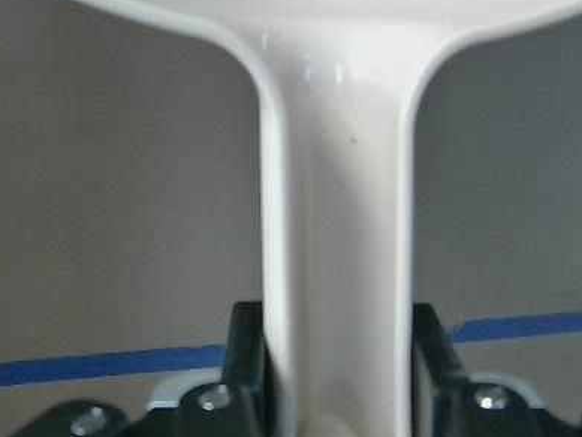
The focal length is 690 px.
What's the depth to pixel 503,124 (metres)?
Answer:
Pixel 503,124 sits 0.251 m from the camera.
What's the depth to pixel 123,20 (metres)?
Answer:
Pixel 123,20 sits 0.212 m from the camera.
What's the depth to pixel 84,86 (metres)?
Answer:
Pixel 84,86 sits 0.216 m from the camera.
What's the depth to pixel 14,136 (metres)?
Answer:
Pixel 14,136 sits 0.217 m from the camera.
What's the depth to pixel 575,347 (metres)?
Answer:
Pixel 575,347 sits 0.286 m from the camera.
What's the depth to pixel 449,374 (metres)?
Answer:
Pixel 449,374 sits 0.120 m from the camera.
